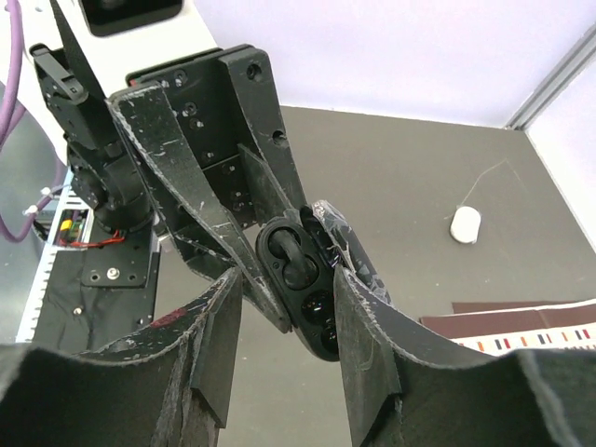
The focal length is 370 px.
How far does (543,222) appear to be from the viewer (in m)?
0.63

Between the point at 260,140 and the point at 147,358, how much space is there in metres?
0.13

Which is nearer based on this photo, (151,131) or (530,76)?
(151,131)

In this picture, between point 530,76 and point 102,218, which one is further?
point 530,76

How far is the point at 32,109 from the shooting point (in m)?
0.34

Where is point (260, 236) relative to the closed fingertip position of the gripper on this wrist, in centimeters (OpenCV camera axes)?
(-1.2, -1.6, 0.6)

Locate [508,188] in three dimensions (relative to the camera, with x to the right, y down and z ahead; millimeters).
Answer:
(386, -70, 662)

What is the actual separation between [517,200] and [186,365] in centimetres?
71.7

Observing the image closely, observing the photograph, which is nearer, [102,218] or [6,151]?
[102,218]

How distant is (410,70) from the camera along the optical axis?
676 millimetres

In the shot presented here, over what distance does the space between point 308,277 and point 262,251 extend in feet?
0.07

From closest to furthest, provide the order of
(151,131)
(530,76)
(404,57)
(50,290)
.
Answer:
(151,131) < (50,290) < (404,57) < (530,76)

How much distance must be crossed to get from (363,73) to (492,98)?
29.2 centimetres

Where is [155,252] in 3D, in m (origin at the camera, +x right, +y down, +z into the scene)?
(-0.178, 0.033, 0.453)

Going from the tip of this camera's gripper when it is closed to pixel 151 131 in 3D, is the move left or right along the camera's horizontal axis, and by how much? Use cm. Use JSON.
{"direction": "left", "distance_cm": 5.7}

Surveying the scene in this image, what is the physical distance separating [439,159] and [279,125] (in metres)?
0.56

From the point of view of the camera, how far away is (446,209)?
0.60 m

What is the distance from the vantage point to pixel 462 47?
0.65 meters

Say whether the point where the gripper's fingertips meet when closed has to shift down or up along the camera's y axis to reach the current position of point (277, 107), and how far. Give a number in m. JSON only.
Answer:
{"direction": "up", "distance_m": 0.077}

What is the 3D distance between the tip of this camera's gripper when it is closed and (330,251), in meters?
0.02

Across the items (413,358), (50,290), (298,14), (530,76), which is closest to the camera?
(413,358)

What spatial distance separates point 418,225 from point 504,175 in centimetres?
24.7

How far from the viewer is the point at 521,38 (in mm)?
642

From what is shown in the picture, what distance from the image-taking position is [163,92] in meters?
0.15

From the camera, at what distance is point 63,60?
268 mm

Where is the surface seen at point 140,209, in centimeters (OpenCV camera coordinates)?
(-18.4, -1.9, 42.4)

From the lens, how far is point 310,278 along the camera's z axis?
0.15 metres
